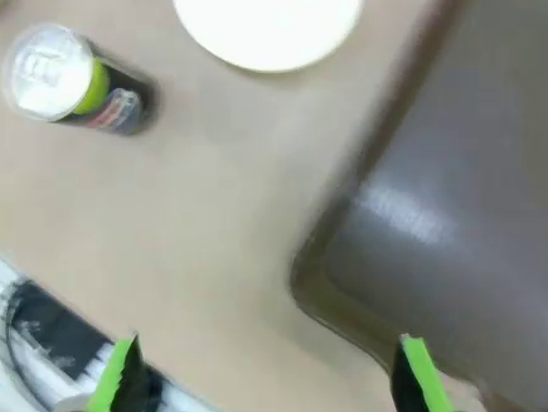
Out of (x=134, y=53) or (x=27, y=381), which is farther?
(x=27, y=381)

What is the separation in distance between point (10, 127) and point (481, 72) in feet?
1.225

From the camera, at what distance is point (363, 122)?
0.311 m

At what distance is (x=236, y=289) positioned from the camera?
1.087ft

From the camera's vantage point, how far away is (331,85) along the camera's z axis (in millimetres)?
310

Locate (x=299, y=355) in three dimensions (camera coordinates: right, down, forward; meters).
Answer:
(0.019, 0.112, 0.331)

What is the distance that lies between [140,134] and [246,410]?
0.230 metres

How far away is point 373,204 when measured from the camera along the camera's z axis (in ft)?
1.031

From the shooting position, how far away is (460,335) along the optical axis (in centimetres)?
31.6

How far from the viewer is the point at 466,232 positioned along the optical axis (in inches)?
12.17

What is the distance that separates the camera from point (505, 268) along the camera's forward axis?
30.8cm

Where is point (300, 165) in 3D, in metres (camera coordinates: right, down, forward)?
(0.018, -0.028, 0.318)

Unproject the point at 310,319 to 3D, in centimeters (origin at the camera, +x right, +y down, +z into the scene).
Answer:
(2.7, 8.3, 32.7)

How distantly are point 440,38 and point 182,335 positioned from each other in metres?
0.293

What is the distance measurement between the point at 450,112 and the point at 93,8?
0.922 feet

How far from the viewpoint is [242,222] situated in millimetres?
326

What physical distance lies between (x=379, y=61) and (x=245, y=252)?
16.7 centimetres

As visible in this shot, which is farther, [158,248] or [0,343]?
[0,343]

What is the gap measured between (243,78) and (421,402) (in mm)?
259

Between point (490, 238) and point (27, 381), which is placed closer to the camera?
point (490, 238)

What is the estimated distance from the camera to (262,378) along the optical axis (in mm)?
335
